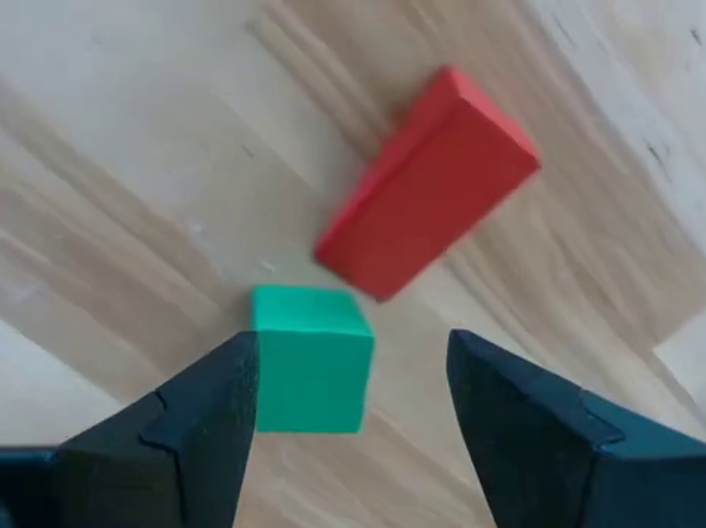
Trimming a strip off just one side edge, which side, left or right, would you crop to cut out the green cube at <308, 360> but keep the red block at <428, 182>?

Left.

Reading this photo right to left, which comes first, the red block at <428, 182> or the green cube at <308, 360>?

The red block.

